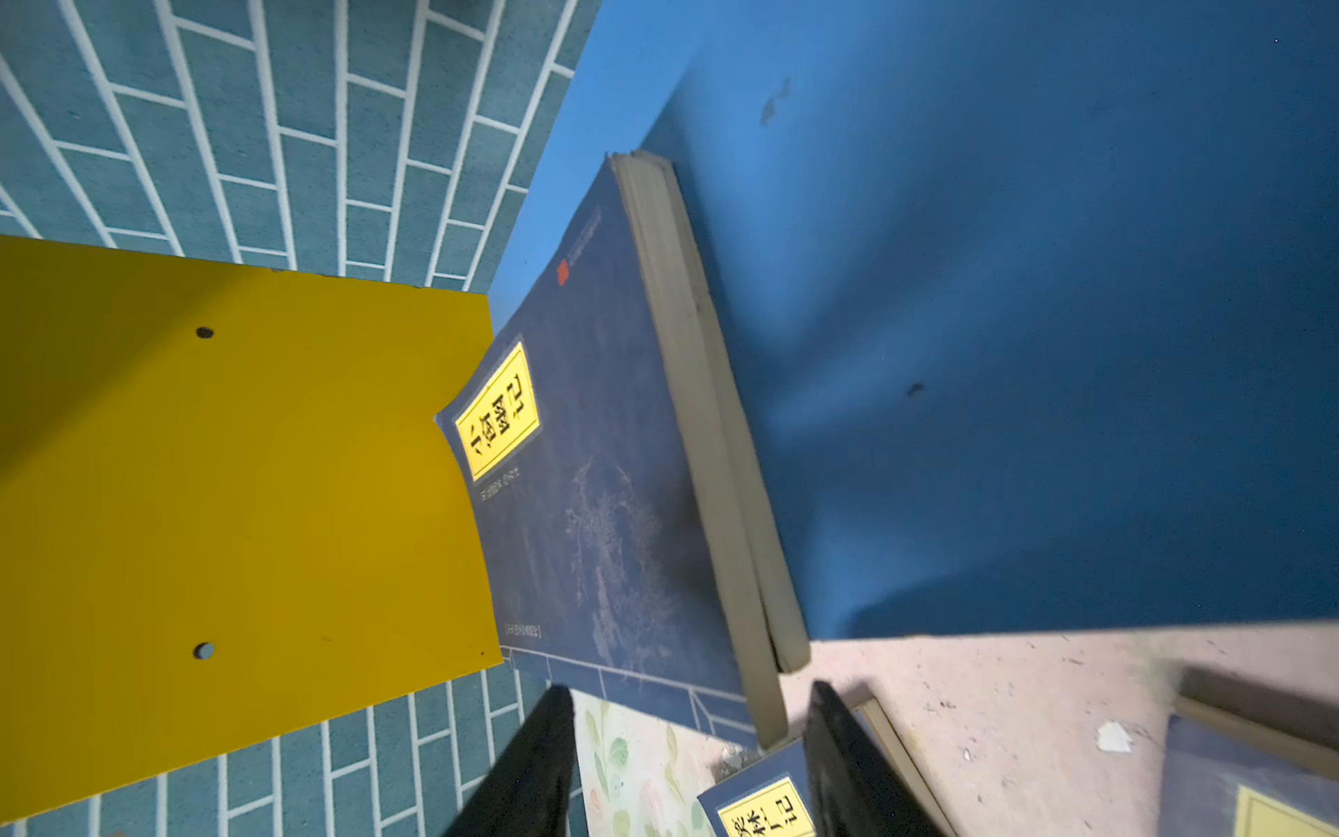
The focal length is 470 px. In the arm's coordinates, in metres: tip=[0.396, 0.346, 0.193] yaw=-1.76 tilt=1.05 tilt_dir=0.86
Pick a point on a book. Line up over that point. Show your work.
Book: pixel (593, 425)
Going straight down, the gripper lands at: (712, 694)
Error right in the image: about -0.048 m
Error up in the image: about 0.053 m
Image right, in the arm's axes = (cos(yaw), sin(yaw)) = (cos(-1.76), sin(-1.76)) = (-0.188, -0.982)
Image up, in the arm's axes = (-sin(yaw), cos(yaw)) = (0.982, -0.188)
Move = error right * image right + error up * image up = -0.048 * (-0.188, -0.982) + 0.053 * (0.982, -0.188) = (0.061, 0.037) m
Target = tip + move = (0.396, 0.346) + (0.061, 0.037) = (0.457, 0.383) m
Distance to move = sqrt(0.061^2 + 0.037^2) = 0.071 m
Already lined up (within 0.02 m)? 0.071 >= 0.02, so no
